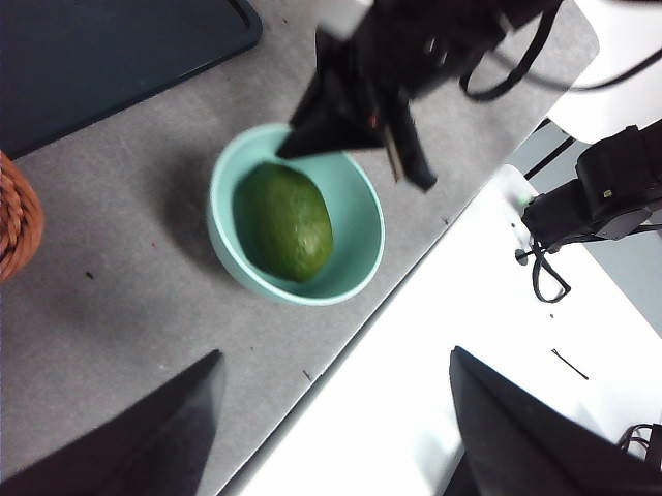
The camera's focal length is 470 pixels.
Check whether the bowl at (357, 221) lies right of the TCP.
Yep
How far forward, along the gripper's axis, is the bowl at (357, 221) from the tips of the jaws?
233 mm
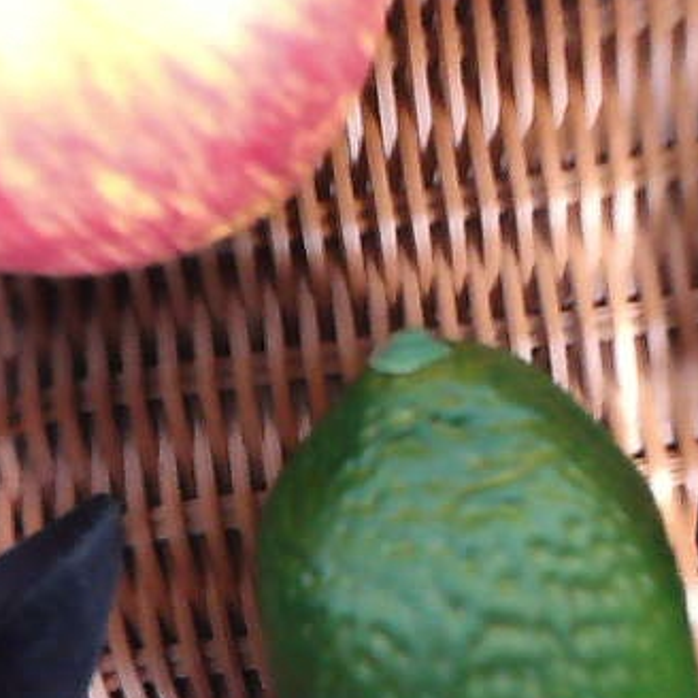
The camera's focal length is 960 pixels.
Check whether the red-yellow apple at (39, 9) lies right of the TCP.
Nope
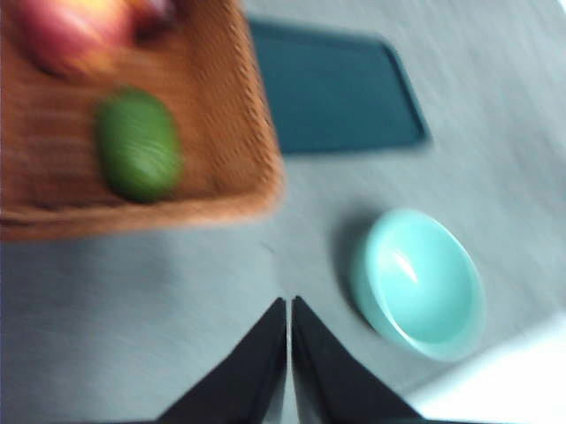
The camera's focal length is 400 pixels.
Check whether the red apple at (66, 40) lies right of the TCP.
Nope
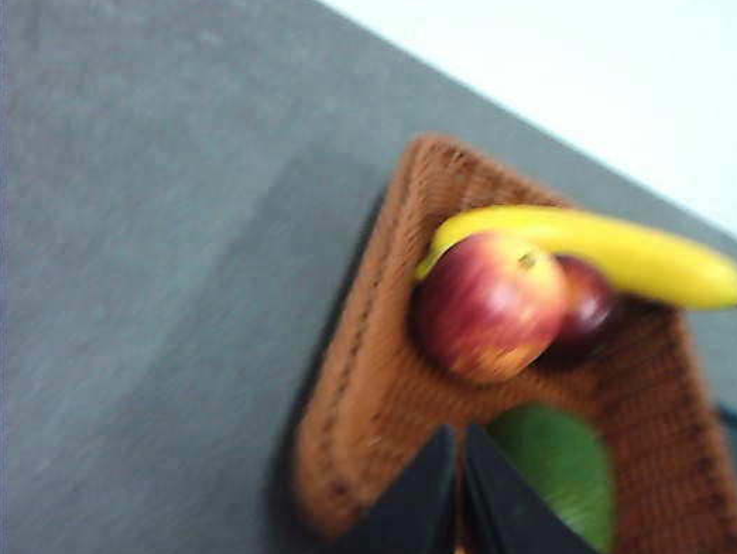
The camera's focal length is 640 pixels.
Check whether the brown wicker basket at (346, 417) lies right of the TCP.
Nope
